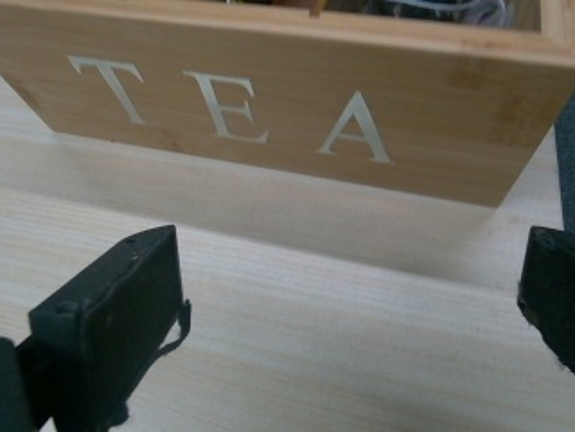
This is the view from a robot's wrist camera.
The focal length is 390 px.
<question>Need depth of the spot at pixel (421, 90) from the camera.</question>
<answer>Approximately 12cm.</answer>
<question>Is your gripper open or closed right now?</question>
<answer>My gripper is open, with its two fingers wide apart.</answer>
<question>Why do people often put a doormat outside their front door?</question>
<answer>It lets people wipe dirt off their shoes before they come inside.</answer>
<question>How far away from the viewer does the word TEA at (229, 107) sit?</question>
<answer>Estimated at 16cm.</answer>
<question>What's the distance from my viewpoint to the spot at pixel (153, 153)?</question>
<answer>About 20cm from the camera.</answer>
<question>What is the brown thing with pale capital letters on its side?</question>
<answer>a tea box</answer>
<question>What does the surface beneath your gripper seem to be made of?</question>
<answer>pale wood or wood laminate</answer>
